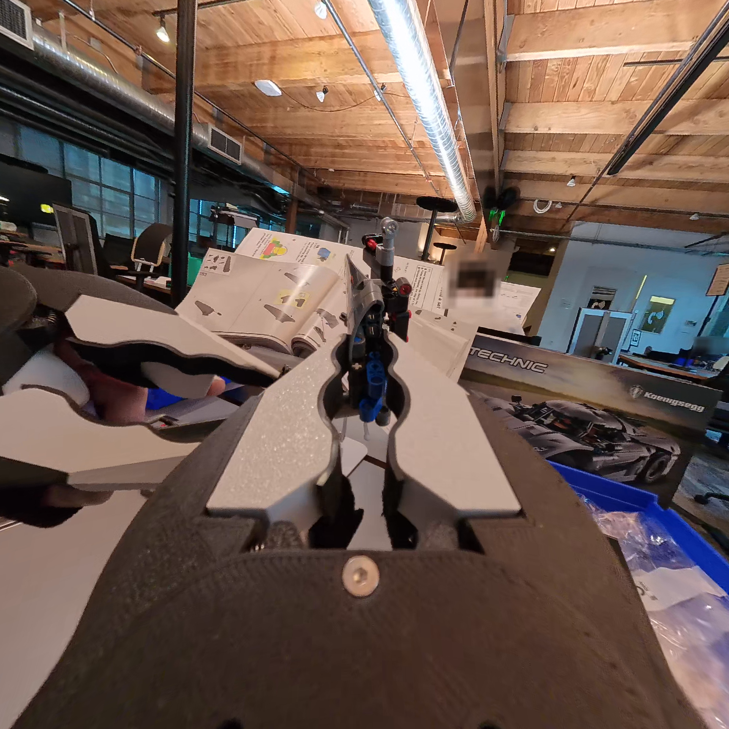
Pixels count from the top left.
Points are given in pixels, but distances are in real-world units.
Straight-line distance, the point at <601, 151> to the point at <337, 30>: 13 ft.
Comparing the point at <523, 153> and the point at <463, 497>, the smaller distance from the camera belongs to the point at <463, 497>.
The image puts the point at <354, 86> at a depth of 13 ft.
The point at <601, 151> appears at a camera distance of 14 ft.
Relative to the camera, the point at <702, 620> sits at a depth of 1 ft.
Looking at the point at <337, 30> and the point at <291, 418>, the one further back is the point at <337, 30>.
The point at <354, 86> and the point at <523, 153> are 9 ft apart.
